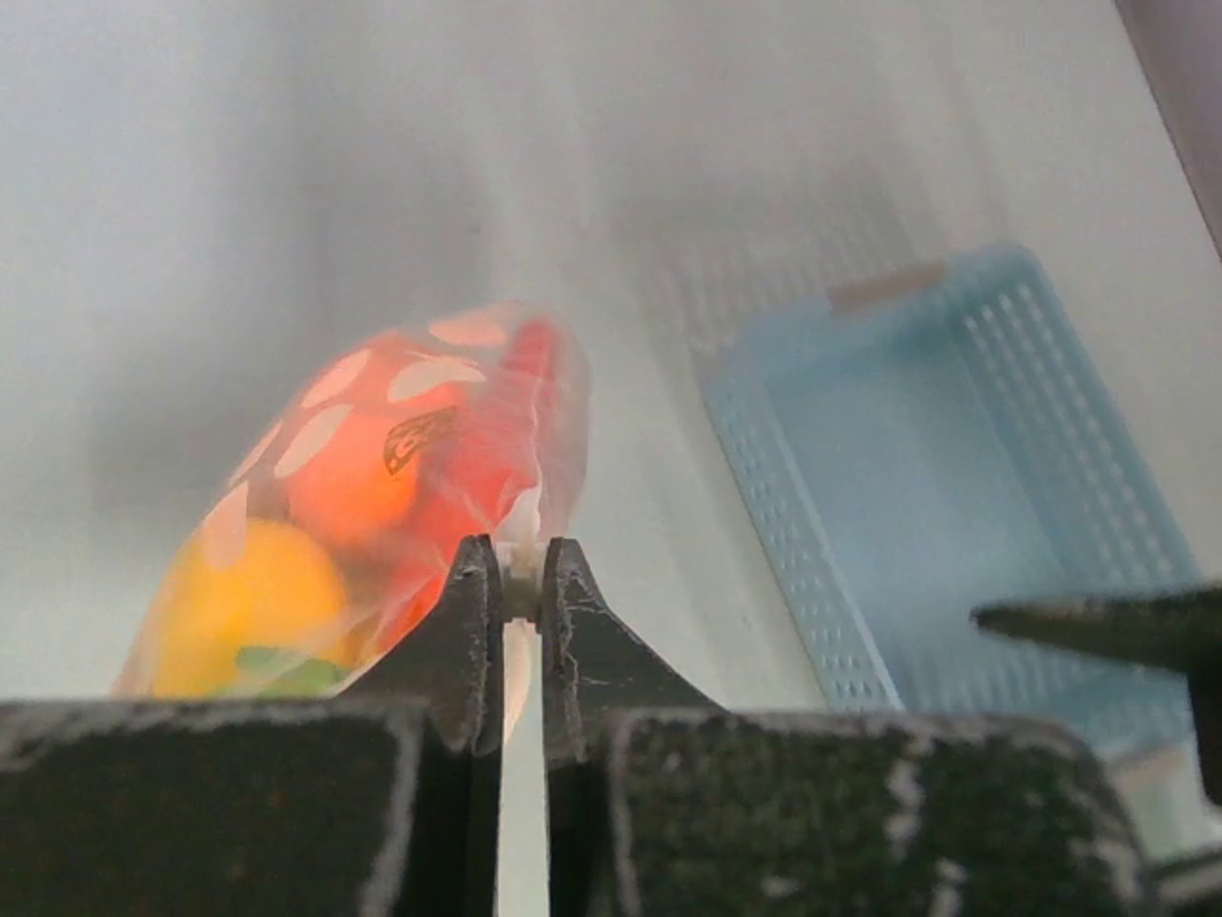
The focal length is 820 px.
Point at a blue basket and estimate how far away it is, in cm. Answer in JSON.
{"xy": [948, 486], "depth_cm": 53.3}
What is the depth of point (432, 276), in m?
0.513
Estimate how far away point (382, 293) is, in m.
0.503
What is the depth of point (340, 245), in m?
0.507
